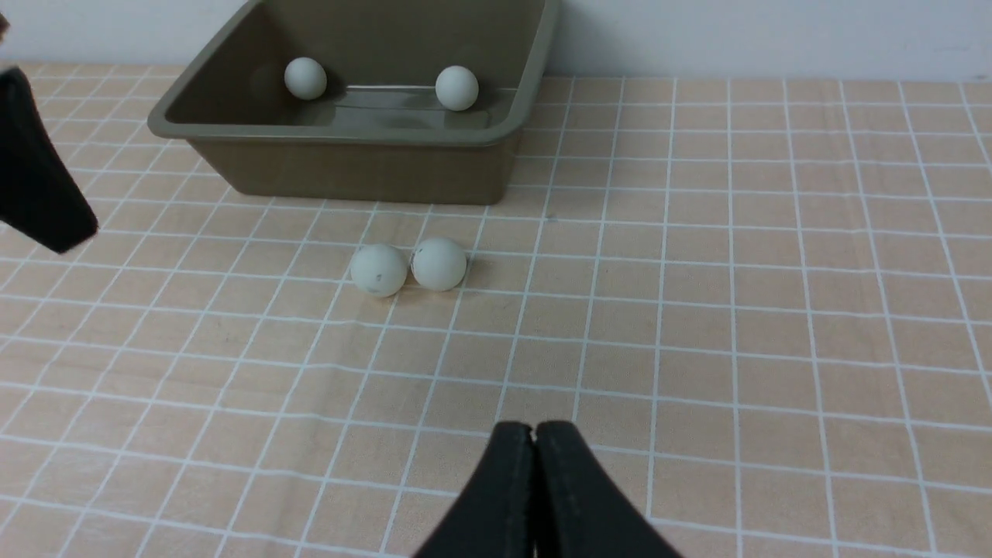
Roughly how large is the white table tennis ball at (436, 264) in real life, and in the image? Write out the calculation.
True span ~ 3.9 cm
Edges: (412, 264), (466, 264)
Span in the image = 466 - 412 = 54 px
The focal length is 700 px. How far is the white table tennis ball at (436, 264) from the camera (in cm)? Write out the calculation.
Distance = focal length * true span / span in the image = 700 * 3.9 / 54 = 50.6 cm
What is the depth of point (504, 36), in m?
0.651
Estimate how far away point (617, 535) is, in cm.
8.0
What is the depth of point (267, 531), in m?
0.412
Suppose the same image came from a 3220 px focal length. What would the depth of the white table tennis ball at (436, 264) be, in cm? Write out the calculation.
Distance = focal length * true span / span in the image = 3220 * 3.9 / 54 = 232.6 cm
